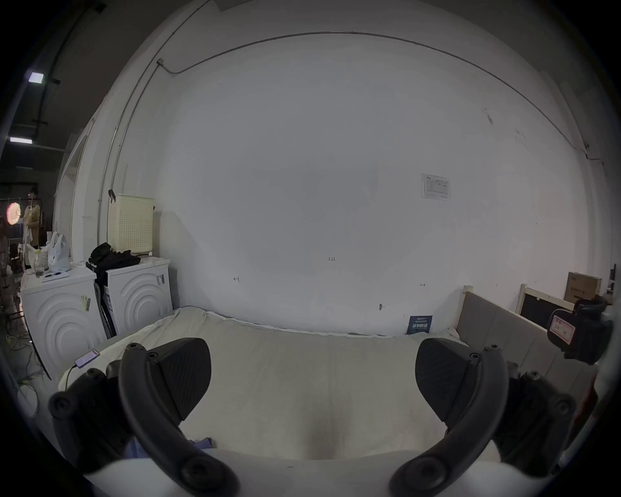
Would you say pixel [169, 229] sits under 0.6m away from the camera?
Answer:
no
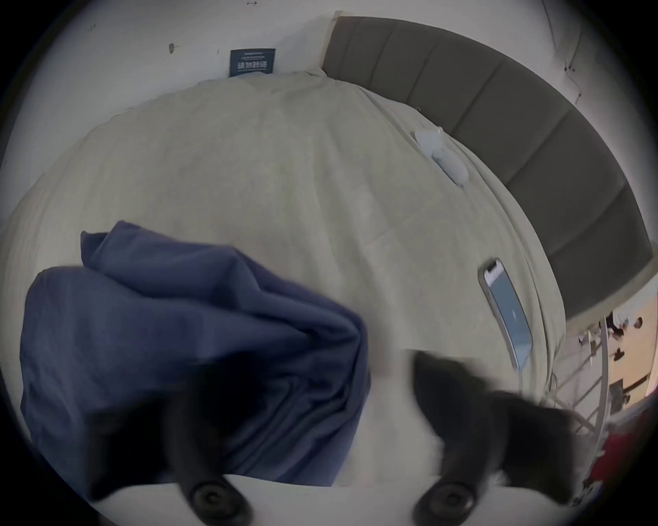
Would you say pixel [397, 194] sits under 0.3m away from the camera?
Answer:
yes
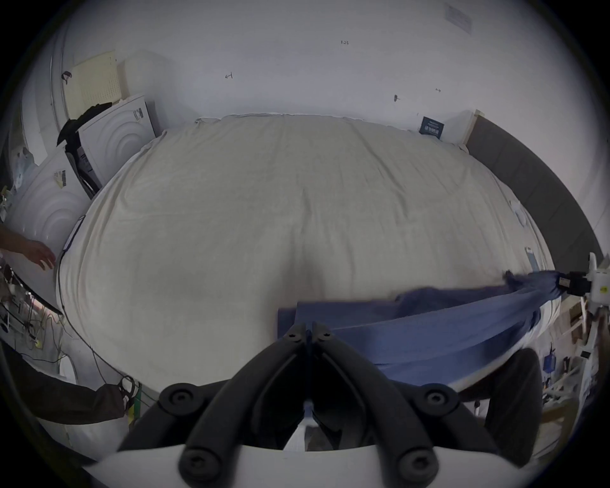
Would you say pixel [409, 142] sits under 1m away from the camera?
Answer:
yes
